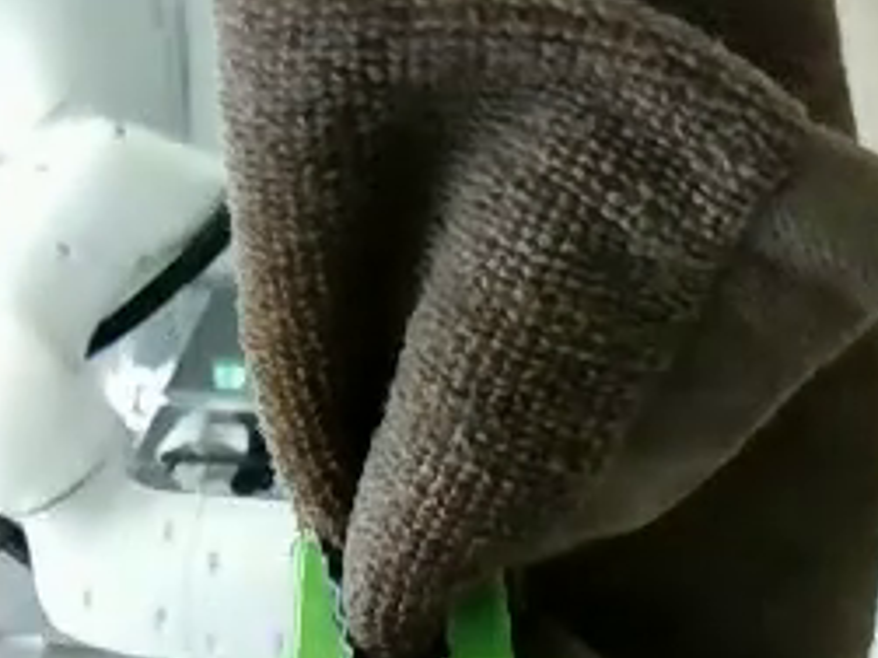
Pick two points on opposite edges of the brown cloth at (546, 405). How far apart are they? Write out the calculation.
Actual size ≈ 6.4 cm
Edges: (284, 474), (876, 320)
Size in the image = √((876 - 284)² + (474 - 320)²) = 612 px
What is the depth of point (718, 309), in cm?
11.7
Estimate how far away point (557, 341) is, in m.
0.116
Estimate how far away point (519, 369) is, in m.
0.117
